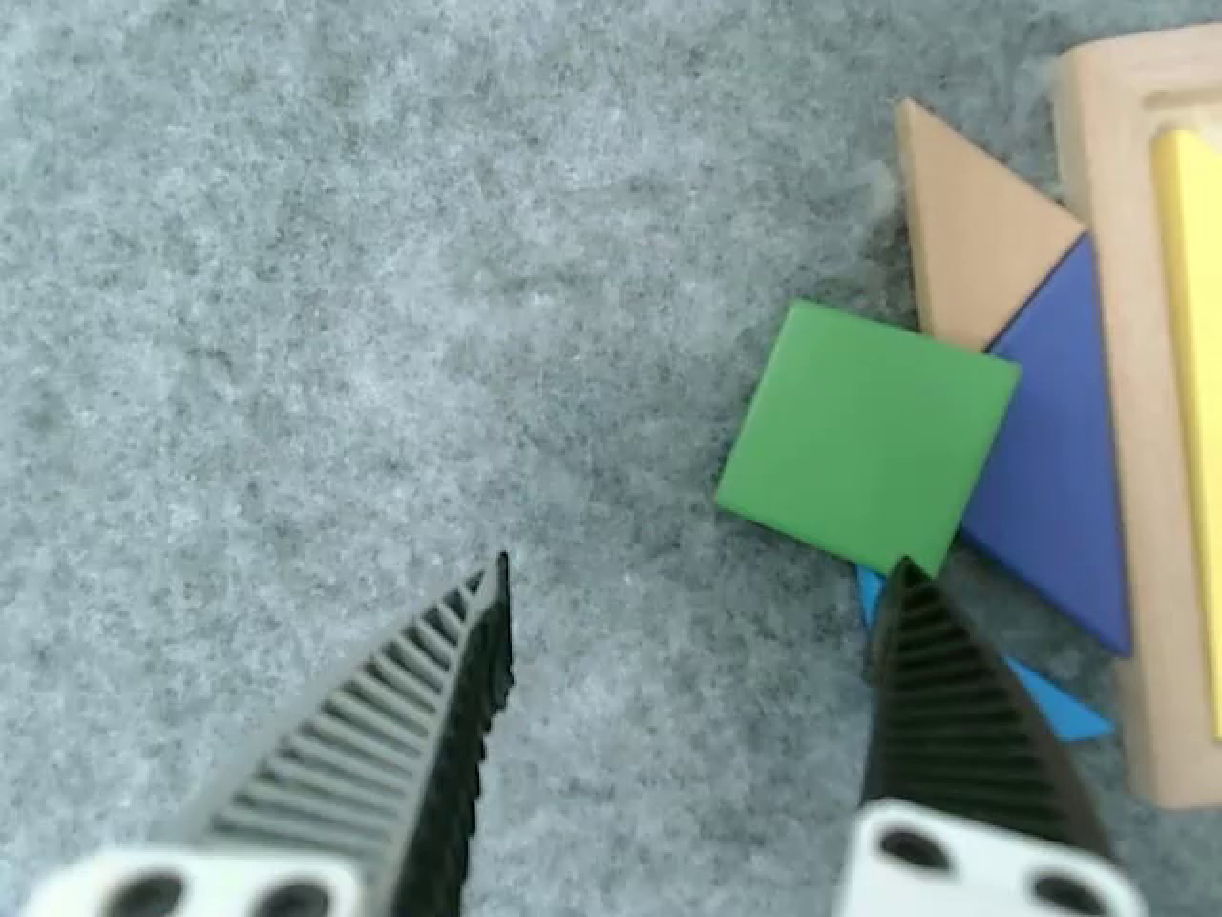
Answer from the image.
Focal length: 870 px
From the camera's view, can you rule out the small light blue wooden triangle at [1075, 725] being to the left of the green square at [860, 453]? Answer in JSON.

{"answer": "yes"}

Scrolling through this picture from its lower end, which of the green square at [860, 453] or the small light blue wooden triangle at [1075, 725] do you come across first? Answer in JSON.

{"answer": "the small light blue wooden triangle"}

Would the test x > width / 2 evaluate to true for the dark blue wooden triangle at [1041, 514]? Answer in JSON.

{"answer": "yes"}

Should the camera pan left to bring the green square at [860, 453] to the centre of the shot? Answer in JSON.

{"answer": "no"}

